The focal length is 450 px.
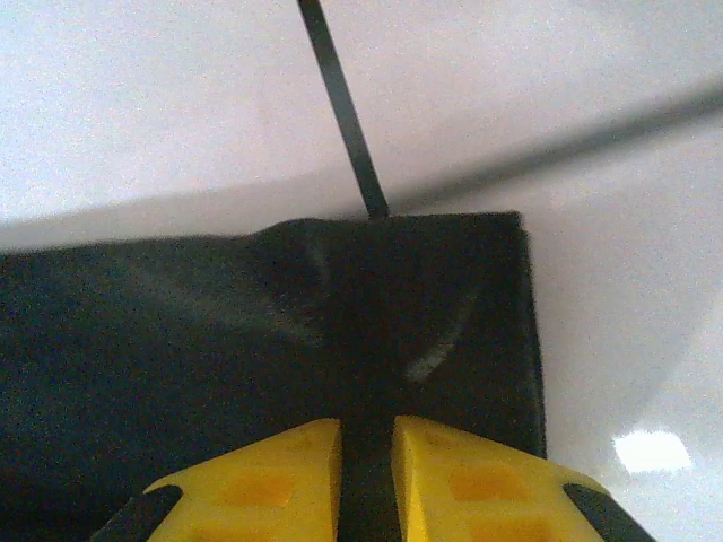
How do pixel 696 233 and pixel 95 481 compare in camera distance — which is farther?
pixel 95 481

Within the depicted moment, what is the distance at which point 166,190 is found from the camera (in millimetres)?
93

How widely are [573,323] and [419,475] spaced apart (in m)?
0.040

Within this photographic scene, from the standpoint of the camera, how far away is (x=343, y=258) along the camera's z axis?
9.0 centimetres

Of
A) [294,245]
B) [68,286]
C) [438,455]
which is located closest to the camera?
[438,455]

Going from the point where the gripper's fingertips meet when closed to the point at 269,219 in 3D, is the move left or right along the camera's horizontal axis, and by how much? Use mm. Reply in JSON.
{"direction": "left", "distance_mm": 20}

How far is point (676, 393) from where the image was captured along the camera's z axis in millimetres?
80

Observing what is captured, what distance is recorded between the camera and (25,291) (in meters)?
0.114

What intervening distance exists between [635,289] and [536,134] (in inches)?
1.26

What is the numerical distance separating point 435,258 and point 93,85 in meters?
0.079

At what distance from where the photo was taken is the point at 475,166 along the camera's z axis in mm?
79

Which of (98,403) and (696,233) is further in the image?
(98,403)

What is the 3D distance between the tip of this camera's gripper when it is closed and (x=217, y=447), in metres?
0.044

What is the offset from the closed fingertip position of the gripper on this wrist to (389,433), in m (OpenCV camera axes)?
(0.004, -0.001, 0.003)

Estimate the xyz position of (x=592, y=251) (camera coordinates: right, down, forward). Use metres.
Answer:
(0.040, -0.004, 0.078)

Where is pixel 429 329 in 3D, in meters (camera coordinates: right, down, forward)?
(0.014, 0.011, 0.089)

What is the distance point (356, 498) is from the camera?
101mm

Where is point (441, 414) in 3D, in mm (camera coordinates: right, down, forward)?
(17, 29, 93)

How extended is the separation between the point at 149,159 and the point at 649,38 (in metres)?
0.093

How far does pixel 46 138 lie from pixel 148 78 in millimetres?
29

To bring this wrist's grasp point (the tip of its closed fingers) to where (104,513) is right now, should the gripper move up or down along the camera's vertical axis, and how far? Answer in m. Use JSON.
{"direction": "down", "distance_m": 0.033}

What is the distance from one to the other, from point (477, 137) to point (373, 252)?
0.095 ft

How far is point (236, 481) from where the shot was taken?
0.223 ft

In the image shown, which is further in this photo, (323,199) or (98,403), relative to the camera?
(98,403)

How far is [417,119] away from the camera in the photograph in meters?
0.079

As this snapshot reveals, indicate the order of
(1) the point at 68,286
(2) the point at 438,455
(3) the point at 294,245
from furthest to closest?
(1) the point at 68,286 → (3) the point at 294,245 → (2) the point at 438,455

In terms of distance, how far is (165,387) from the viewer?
0.115 metres
